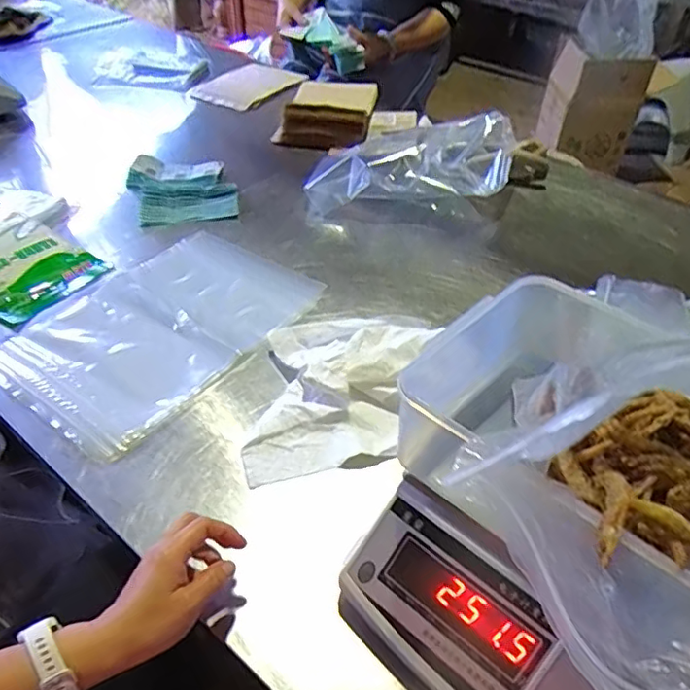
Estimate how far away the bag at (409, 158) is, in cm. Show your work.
Endpoints: (304, 184), (514, 152)
True size: about 34.7 cm
Size in the image = sqrt((514 - 304)^2 + (184 - 152)^2) = 212 px
Focal length: about 580 px
Distance from the camera = focal length * true size / size in the image = 580 * 34.7 / 212 = 94.9 cm
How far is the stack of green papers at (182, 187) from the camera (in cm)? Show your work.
Endpoints: (128, 189), (234, 183)
True size: about 17.9 cm
Size in the image = sqrt((234 - 128)^2 + (189 - 183)^2) = 106 px
Distance from the camera = focal length * true size / size in the image = 580 * 17.9 / 106 = 97.9 cm
